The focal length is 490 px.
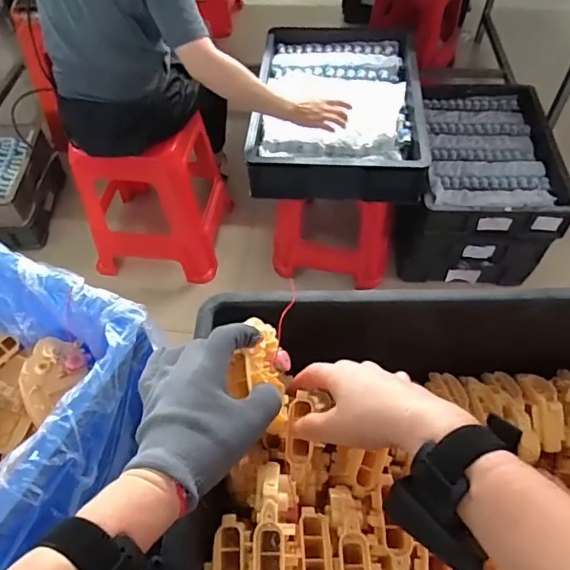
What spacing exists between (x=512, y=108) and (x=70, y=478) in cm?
171.8

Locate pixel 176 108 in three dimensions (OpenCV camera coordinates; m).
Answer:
(-0.273, -0.445, 1.246)

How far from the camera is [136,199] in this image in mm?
1748

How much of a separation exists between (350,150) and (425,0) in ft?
4.37

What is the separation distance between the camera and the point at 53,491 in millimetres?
382

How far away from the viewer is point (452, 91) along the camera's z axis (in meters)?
1.67

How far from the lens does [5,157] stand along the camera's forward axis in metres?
1.59

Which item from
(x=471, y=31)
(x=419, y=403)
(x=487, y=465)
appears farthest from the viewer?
(x=471, y=31)

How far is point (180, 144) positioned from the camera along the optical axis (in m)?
1.33

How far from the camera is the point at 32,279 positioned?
0.47m

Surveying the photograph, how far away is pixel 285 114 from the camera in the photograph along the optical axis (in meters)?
1.06

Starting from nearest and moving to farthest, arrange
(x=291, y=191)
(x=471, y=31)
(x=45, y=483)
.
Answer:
1. (x=45, y=483)
2. (x=291, y=191)
3. (x=471, y=31)

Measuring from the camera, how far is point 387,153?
3.691 feet

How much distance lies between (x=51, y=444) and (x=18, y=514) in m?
0.05

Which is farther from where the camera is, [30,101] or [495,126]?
[30,101]

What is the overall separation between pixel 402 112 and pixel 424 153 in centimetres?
21.2

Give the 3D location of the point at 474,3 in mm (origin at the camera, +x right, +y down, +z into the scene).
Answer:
(938, -1390, 2444)

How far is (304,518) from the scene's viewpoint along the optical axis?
15.57 inches

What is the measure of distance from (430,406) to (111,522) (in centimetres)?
20.5

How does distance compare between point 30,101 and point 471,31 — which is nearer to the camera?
point 30,101

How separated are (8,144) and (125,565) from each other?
1.70m

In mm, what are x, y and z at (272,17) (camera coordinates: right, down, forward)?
(-65, -1389, 2565)

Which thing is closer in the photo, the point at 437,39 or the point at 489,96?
the point at 489,96
